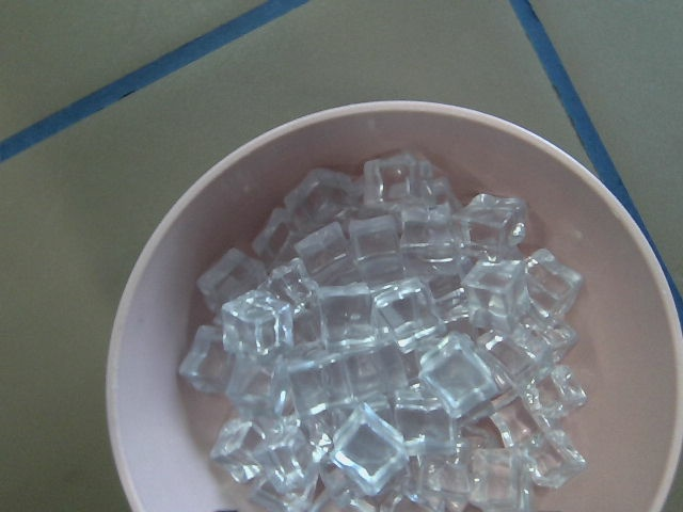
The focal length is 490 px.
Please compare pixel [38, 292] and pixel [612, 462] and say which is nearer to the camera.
pixel [612, 462]
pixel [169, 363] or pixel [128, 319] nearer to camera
pixel [128, 319]
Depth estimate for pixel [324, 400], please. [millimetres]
210 mm
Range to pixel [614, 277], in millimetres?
192 mm
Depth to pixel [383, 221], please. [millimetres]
213 mm
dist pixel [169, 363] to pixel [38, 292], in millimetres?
115 mm
